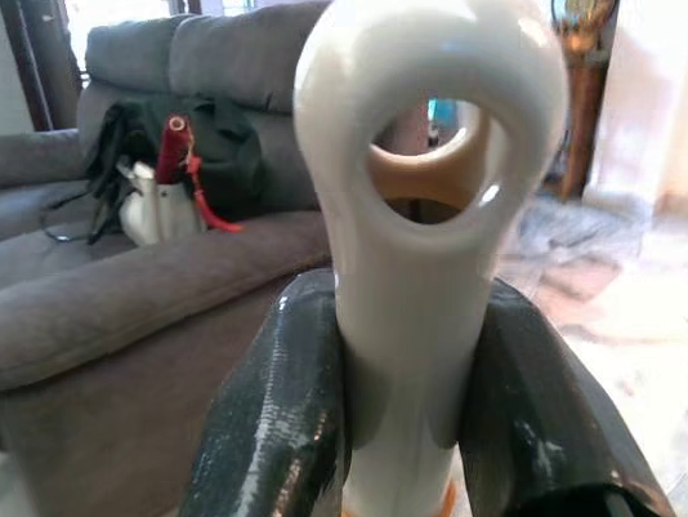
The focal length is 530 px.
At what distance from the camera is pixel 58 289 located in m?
0.767

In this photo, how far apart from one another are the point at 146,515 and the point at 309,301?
3.139ft

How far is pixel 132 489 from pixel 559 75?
0.921 metres

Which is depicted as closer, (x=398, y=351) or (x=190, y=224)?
(x=398, y=351)

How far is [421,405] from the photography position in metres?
0.074

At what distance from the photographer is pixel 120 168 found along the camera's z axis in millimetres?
1077

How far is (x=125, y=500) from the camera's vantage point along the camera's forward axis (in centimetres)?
83.1

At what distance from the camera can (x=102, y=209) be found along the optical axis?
43.38 inches

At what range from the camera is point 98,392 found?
76.0 centimetres

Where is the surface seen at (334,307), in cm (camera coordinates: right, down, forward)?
(-0.1, 0.7, 7.3)

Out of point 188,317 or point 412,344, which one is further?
point 188,317

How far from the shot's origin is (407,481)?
0.285 ft

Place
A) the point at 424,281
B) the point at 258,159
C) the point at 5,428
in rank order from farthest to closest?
the point at 258,159, the point at 5,428, the point at 424,281

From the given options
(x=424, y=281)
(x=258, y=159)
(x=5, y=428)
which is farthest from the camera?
(x=258, y=159)

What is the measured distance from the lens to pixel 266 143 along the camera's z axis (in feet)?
3.250

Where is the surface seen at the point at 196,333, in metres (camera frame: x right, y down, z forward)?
(-0.226, 0.115, 0.812)

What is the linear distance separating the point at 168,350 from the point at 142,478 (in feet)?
0.721

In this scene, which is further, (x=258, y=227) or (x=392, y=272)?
(x=258, y=227)

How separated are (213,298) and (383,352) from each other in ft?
2.526

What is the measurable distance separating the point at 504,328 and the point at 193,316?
77.2 centimetres

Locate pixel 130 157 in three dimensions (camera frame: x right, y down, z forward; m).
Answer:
(-0.434, -0.205, 1.074)

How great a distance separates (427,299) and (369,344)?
0.038ft

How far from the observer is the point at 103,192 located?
3.611 ft
